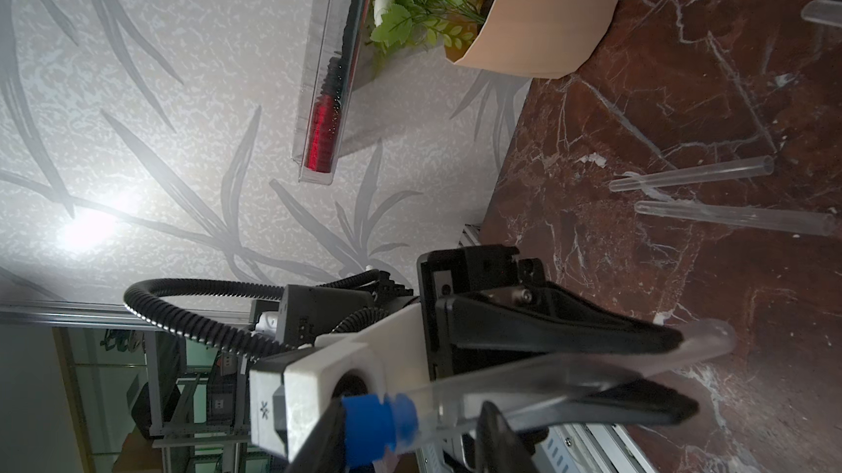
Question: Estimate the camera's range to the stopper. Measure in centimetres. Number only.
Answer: 8.3

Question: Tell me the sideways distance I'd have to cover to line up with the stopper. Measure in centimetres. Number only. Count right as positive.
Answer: -0.9

